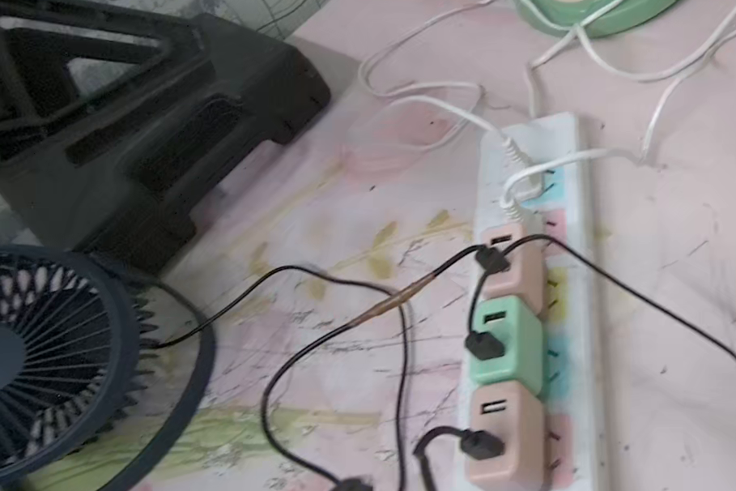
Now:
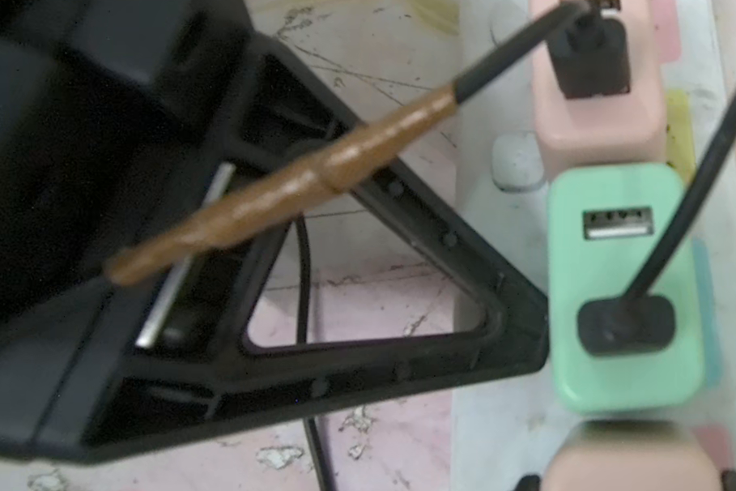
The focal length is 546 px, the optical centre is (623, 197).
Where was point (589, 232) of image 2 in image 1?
[489, 328]
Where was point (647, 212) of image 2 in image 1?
[510, 321]
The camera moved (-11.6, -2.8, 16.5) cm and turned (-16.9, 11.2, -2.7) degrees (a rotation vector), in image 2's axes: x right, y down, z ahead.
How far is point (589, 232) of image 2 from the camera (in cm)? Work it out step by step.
In image 1: (489, 328)
Lens distortion: small, but non-square pixels can throw off triangulation
Depth ≈ 9.7 cm
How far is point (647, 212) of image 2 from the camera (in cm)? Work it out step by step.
In image 1: (510, 321)
Lens distortion: small, but non-square pixels can throw off triangulation
Depth ≈ 9.8 cm
